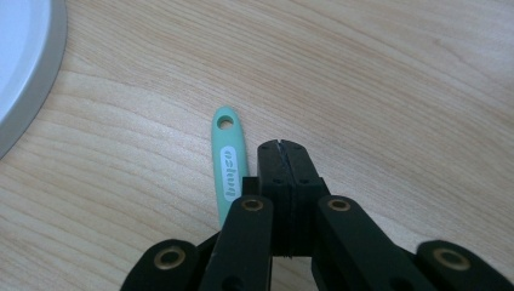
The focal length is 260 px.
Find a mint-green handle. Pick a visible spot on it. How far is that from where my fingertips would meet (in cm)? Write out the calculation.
Where the fingertips would meet: at (277, 160), depth ≈ 11.2 cm
Mint-green handle: at (229, 148), depth ≈ 11.9 cm
Ahead = object depth - fingertip depth = 11.9 - 11.2 = 0.7 cm
Right of the fingertips ≈ -2.1 cm
Down from the fingertips ≈ -0.5 cm
Distance = √(ahead² + right² + down²) = √(0.7² + (-2.1)² + (-0.5)²) = 2.3 cm
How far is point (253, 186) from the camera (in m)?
0.086
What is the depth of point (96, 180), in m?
0.124
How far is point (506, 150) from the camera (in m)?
0.121
